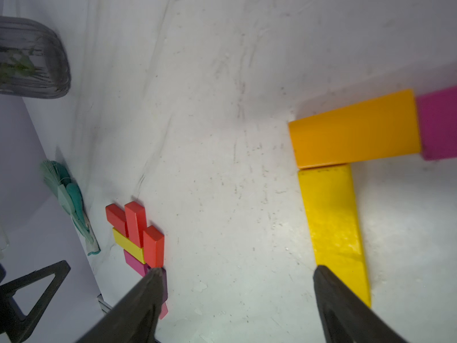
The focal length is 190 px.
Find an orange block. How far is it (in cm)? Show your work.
Position in the image: (136, 217)
Edge pixels: (133, 201), (139, 247)
Size in the image = sqrt((139 - 133)**2 + (247 - 201)**2) = 46 px
Actual size ~ 6.6 cm
Depth = focal length * actual size / size in the image = 190 * 6.6 / 46 = 27.3 cm
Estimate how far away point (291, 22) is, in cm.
12.0
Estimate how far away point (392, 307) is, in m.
0.13
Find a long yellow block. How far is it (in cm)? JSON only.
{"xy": [136, 251], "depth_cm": 30.7}
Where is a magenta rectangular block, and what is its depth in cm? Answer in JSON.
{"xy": [452, 112], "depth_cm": 8.3}
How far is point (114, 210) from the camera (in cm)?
32.5
